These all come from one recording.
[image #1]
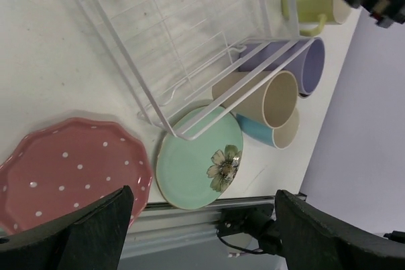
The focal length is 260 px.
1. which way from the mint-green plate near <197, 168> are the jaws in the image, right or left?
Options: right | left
right
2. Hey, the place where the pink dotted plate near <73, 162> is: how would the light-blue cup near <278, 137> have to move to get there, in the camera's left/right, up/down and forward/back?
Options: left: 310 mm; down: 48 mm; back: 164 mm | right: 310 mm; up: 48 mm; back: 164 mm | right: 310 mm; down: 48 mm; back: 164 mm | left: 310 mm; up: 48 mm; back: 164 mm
left: 310 mm; down: 48 mm; back: 164 mm
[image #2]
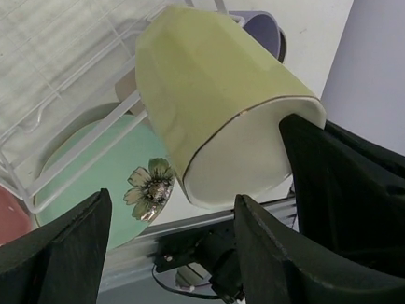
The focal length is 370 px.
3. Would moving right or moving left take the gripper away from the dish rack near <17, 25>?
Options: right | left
right
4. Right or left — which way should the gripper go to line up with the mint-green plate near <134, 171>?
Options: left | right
left
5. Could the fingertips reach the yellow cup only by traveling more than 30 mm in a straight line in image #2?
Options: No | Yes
Yes
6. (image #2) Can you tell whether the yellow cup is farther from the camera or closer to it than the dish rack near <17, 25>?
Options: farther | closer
closer
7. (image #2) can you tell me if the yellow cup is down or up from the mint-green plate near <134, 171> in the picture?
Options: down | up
up
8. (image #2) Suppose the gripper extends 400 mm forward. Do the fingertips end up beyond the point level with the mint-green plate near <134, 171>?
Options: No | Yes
Yes
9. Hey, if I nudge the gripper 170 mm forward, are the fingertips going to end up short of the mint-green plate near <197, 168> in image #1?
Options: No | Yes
Yes
